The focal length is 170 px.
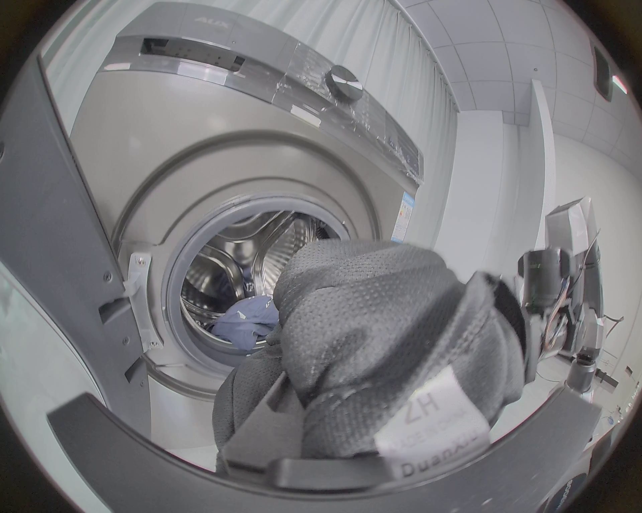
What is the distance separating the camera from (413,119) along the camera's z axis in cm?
114.8

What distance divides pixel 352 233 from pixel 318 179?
114 millimetres

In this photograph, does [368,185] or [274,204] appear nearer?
[274,204]

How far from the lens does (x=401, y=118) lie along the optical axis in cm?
105.7

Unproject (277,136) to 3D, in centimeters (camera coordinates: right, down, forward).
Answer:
(-5.1, -13.9, 17.5)

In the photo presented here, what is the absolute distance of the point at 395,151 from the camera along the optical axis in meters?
0.278

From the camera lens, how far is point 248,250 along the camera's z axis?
1.568 feet

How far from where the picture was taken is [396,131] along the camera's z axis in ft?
0.911

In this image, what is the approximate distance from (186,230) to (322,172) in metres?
0.187

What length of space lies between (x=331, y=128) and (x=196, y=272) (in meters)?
0.468

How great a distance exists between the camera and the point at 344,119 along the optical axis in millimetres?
204

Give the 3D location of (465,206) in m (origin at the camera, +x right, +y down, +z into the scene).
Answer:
(1.948, -0.668, 1.882)

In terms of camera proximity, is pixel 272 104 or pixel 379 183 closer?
pixel 272 104

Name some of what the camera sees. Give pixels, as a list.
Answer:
- white label shows [428,420]

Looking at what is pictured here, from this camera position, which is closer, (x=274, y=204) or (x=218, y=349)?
(x=274, y=204)

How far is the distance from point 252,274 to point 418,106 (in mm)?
1897

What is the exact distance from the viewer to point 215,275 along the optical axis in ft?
1.444

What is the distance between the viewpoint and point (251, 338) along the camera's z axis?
1.037 ft
